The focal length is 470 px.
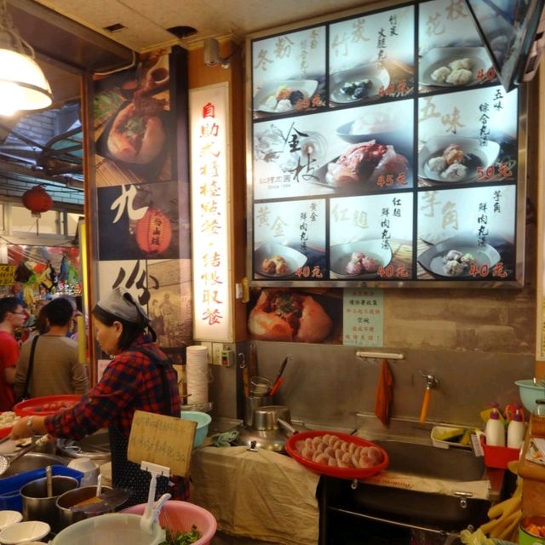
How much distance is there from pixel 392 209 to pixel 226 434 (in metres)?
1.73

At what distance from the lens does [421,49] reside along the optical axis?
8.96 ft

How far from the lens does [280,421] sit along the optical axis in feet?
9.41

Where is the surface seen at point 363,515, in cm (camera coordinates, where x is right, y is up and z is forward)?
(47, -125, 240)

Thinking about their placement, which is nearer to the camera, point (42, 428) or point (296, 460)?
point (42, 428)

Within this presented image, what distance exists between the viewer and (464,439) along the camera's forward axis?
2.65m

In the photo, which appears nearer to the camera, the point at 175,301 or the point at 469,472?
the point at 469,472

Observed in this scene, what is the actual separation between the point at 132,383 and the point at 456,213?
1.97 metres

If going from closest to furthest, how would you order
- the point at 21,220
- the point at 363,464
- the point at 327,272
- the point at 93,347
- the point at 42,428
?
the point at 42,428 → the point at 363,464 → the point at 327,272 → the point at 93,347 → the point at 21,220

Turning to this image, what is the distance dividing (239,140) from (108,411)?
6.96 feet

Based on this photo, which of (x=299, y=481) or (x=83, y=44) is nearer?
(x=299, y=481)

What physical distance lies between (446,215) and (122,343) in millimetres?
1907

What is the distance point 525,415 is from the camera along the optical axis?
2.56m

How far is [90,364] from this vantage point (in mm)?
3717

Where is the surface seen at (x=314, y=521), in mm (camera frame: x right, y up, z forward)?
(215, -1269, 2379)

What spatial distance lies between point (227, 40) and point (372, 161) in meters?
1.39

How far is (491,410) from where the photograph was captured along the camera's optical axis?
8.26 ft

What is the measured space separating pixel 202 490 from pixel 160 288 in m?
1.42

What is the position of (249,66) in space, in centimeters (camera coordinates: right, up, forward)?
(-16, 143, 325)

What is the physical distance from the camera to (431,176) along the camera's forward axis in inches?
108

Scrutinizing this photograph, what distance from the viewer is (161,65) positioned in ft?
11.1

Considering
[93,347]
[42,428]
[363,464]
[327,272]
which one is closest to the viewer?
[42,428]

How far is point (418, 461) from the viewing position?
9.10 ft
